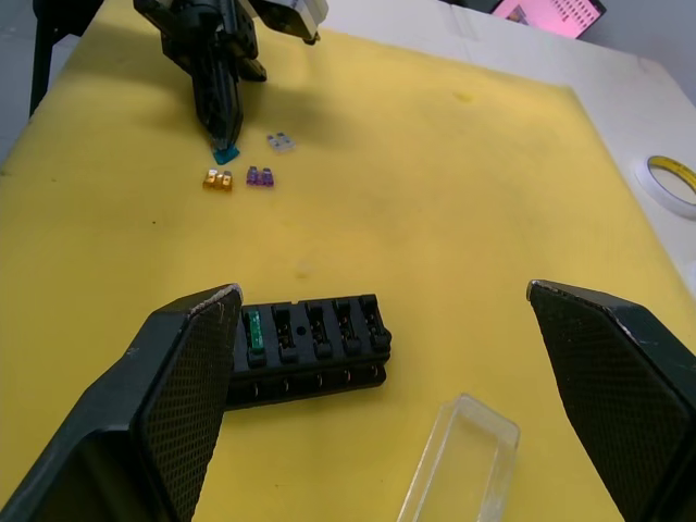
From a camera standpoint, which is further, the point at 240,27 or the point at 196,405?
the point at 240,27

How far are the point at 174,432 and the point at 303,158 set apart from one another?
11.10 inches

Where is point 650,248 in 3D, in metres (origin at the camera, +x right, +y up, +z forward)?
(0.285, 0.008, 0.394)

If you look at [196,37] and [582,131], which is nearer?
[196,37]

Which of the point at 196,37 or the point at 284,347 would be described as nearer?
the point at 284,347

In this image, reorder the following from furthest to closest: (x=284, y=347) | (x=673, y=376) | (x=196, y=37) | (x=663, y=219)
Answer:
1. (x=663, y=219)
2. (x=196, y=37)
3. (x=284, y=347)
4. (x=673, y=376)

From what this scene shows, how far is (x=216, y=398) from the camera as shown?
0.084 metres

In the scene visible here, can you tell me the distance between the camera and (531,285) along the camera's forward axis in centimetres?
10.5

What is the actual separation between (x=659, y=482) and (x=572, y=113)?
538 mm

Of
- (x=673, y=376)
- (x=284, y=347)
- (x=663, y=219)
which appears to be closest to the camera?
(x=673, y=376)

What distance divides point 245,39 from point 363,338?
24.1 centimetres

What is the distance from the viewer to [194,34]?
0.294 metres

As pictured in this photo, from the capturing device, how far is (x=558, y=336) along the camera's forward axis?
9.1 centimetres

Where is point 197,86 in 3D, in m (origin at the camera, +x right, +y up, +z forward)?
(-0.110, 0.124, 0.304)

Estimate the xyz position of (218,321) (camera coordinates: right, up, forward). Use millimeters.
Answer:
(-27, -13, 86)

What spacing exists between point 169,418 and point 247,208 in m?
0.232

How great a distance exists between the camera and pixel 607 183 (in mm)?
439

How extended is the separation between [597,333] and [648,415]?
0.016 meters

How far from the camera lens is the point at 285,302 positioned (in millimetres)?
208

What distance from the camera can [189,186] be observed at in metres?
0.279

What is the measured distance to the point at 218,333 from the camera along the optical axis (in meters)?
0.086

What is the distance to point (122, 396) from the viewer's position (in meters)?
0.058

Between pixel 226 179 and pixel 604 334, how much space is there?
0.254 metres
